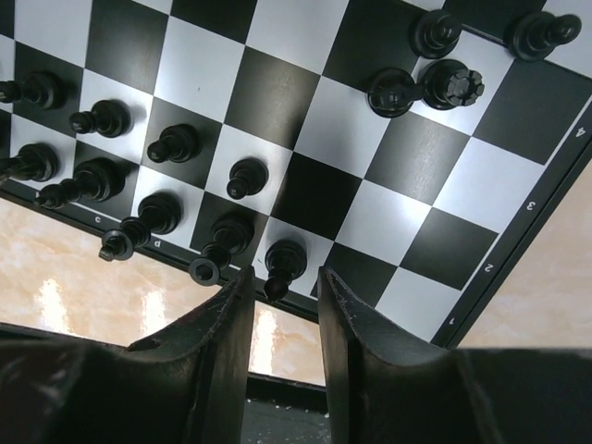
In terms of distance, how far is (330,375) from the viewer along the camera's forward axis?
0.351ft

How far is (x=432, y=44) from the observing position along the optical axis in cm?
12.0

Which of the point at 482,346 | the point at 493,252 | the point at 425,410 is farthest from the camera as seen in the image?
the point at 482,346

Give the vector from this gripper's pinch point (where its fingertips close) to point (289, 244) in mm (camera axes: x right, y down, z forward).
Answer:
(1, -11, 18)

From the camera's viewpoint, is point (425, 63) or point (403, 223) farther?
point (403, 223)

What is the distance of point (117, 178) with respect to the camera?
168mm

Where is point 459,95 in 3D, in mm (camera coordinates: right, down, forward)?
(52, -41, 115)

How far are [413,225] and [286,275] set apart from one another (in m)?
0.059

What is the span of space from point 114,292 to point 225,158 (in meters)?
0.120

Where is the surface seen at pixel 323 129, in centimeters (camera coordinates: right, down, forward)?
(1.1, -3.9, 14.7)

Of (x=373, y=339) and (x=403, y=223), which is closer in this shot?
(x=373, y=339)

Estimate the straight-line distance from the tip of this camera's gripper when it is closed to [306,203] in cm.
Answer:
3.3

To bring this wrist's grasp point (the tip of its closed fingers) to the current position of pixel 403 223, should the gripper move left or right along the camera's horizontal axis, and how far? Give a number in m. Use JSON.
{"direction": "right", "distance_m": 0.051}

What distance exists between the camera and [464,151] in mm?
143

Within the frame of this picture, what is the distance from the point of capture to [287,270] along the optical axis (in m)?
0.156

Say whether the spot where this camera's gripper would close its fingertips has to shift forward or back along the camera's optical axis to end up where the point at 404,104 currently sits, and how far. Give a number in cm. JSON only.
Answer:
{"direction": "back", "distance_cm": 3.5}

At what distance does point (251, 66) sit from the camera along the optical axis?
14.1 centimetres

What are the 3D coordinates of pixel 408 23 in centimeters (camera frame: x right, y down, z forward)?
(4.0, -7.2, 12.9)

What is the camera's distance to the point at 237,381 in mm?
99

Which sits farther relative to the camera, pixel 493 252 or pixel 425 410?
pixel 493 252

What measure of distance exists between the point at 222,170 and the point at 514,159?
0.120 m

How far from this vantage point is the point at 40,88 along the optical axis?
14.9 cm

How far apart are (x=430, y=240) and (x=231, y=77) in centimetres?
10.8

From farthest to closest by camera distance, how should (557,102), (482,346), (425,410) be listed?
(482,346)
(557,102)
(425,410)

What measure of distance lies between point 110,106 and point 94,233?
0.220 ft

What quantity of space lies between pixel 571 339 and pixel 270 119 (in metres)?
0.188

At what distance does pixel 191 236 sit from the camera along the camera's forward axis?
0.571 ft
